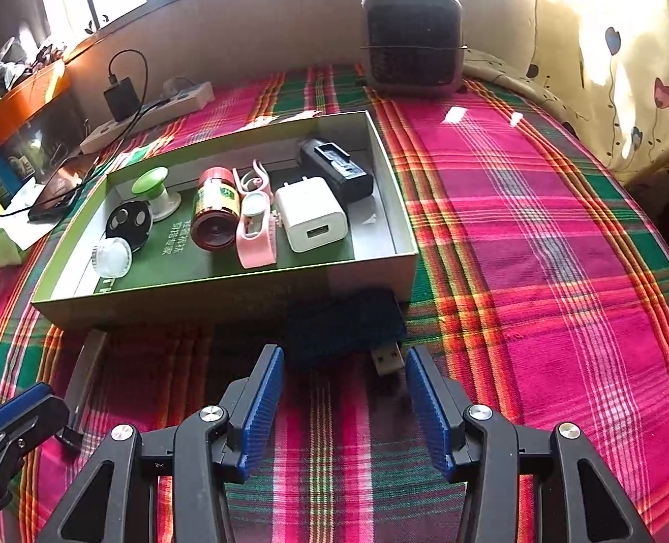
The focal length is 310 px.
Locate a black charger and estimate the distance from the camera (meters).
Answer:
[338, 168], 0.191 meters

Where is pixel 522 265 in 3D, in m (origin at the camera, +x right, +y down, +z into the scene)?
(0.107, -0.004, 0.155)

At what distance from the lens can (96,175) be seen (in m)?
0.31

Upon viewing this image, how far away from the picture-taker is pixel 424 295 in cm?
15.2

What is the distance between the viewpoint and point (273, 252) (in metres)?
0.16

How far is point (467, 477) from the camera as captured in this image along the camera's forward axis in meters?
0.06

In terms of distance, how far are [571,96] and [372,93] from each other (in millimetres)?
344

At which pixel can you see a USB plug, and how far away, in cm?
(345,330), 13.3 cm

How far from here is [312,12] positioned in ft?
1.24

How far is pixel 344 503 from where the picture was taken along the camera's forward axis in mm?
97

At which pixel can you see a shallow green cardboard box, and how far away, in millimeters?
(222, 297), 134 millimeters

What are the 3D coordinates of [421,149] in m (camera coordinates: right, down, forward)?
(0.072, -0.102, 0.238)

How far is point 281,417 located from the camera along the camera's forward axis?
0.12m

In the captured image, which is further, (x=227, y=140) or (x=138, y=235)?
(x=227, y=140)

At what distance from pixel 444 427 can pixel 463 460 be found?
1.1cm

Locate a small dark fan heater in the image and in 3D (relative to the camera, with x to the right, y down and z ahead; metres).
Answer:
(413, 41), at (0.083, -0.250, 0.265)

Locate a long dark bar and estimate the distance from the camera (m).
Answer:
(85, 370), 0.134 m

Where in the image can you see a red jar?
(211, 219)

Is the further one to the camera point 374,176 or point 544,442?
point 374,176

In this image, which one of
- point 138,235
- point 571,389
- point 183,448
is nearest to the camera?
point 183,448

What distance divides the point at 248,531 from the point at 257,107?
1.352 feet

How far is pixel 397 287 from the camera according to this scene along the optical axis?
139 mm

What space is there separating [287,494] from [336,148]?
0.668 ft
